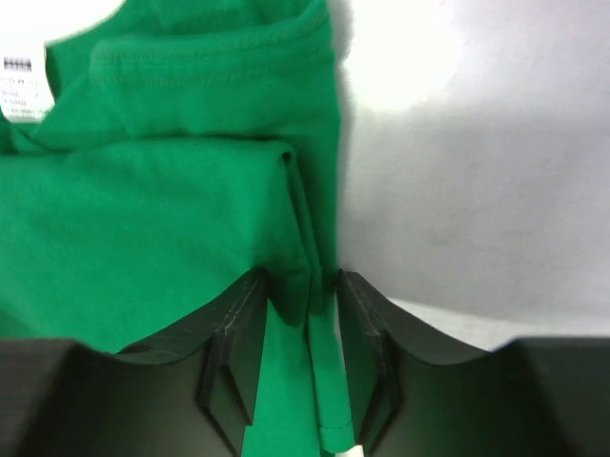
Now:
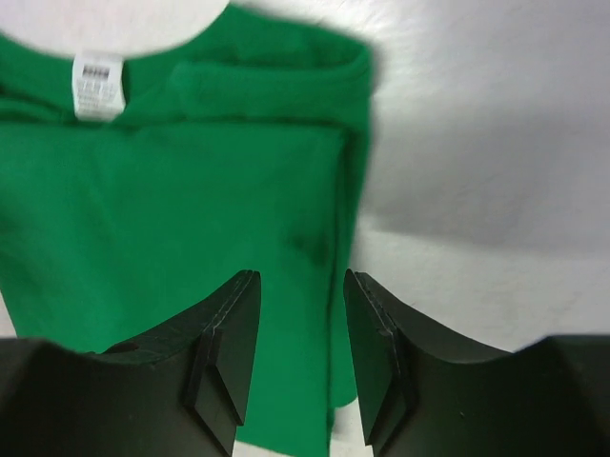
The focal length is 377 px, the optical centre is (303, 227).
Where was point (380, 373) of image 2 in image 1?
on the gripper
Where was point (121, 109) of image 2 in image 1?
moved
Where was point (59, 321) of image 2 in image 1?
hidden
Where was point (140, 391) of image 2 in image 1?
on the gripper
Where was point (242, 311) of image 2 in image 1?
on the gripper
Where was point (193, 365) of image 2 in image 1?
on the gripper
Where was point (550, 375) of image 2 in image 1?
on the gripper
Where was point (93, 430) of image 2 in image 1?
on the gripper
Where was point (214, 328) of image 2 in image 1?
on the gripper
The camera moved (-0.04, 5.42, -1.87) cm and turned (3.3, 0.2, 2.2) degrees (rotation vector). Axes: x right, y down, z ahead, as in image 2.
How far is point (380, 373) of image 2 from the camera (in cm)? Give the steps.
Same point in image 1: it moves with the camera, so can't triangulate
Estimated depth ≈ 8.8 cm
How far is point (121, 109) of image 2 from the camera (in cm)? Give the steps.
Same point in image 1: it moved, so can't triangulate
Estimated depth ≈ 18.8 cm
